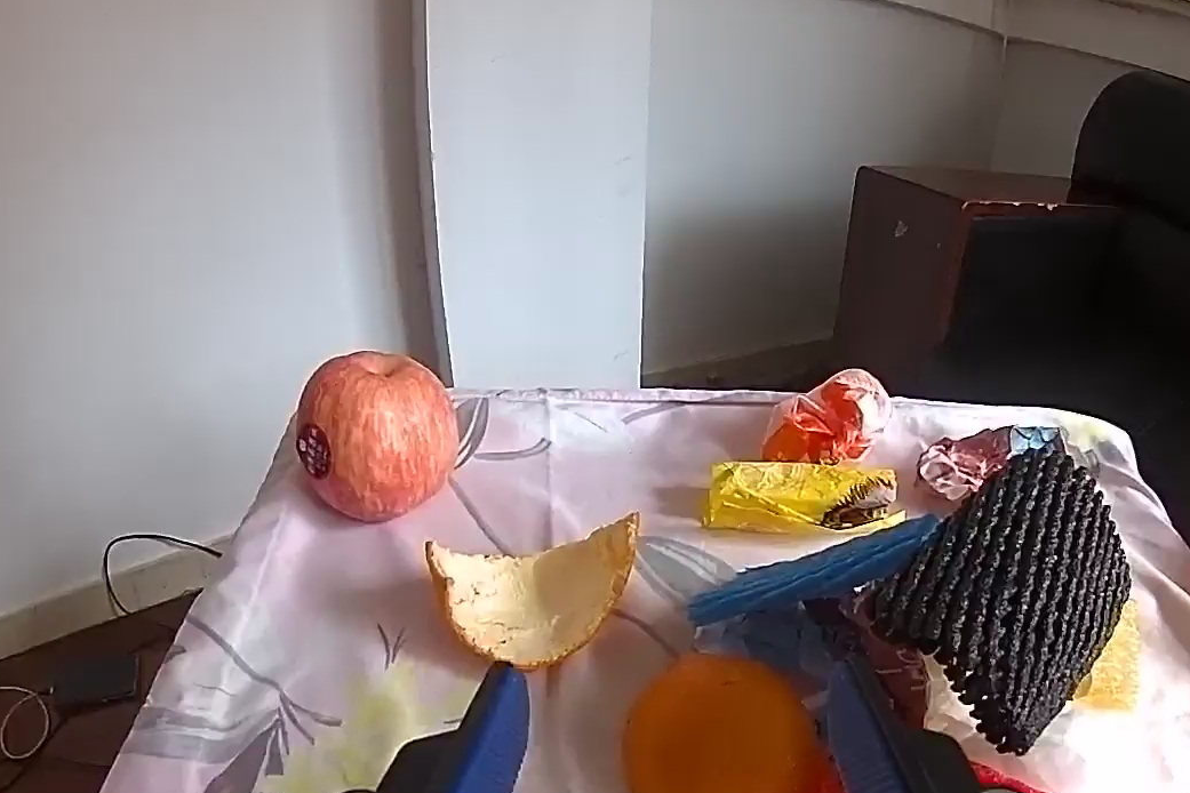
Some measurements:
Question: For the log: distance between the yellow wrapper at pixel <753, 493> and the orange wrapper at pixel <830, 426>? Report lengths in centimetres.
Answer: 5.4cm

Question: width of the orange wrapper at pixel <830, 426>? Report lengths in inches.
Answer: 1.6in

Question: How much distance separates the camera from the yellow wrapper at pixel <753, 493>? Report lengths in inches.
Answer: 12.9in

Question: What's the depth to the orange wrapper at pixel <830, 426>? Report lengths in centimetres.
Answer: 34.3cm

